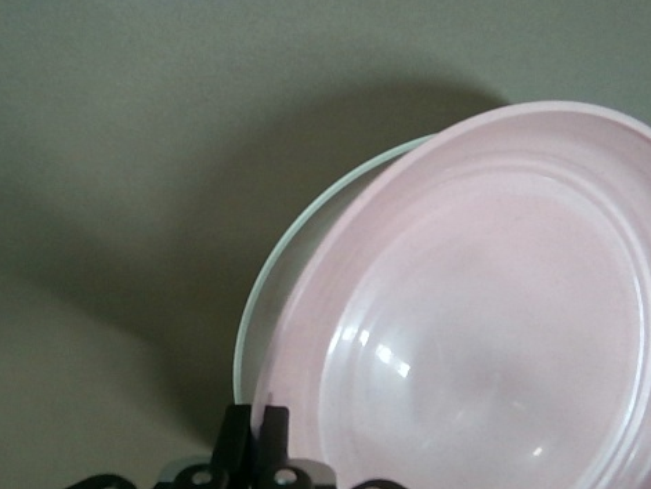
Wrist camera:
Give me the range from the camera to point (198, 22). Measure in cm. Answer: 19
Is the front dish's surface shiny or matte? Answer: It is shiny, with bright light reflections on it.
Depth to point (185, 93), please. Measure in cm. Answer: 19
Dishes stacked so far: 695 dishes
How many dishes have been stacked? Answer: 695 dishes
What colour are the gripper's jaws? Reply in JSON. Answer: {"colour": "black"}
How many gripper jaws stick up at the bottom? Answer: Two gripper jaws stick up at the bottom.
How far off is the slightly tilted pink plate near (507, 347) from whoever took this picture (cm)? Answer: 17
